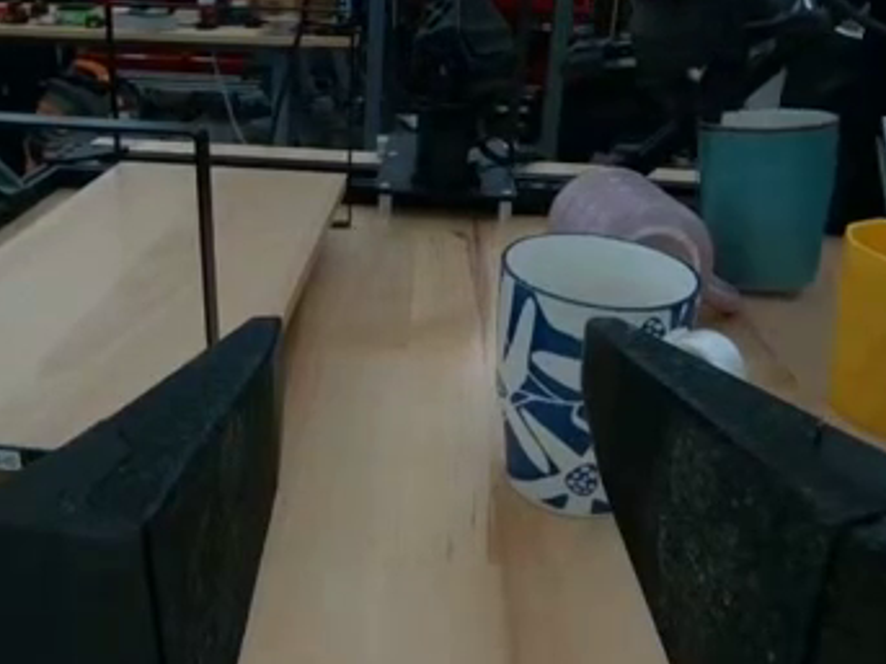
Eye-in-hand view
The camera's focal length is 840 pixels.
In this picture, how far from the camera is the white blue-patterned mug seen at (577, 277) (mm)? ~360 millimetres
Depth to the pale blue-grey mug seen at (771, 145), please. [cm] ~58.2 centimetres
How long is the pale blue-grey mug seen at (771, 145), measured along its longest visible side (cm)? ~13.3 centimetres
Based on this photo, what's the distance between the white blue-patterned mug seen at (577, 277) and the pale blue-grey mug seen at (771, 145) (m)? ~0.303 metres
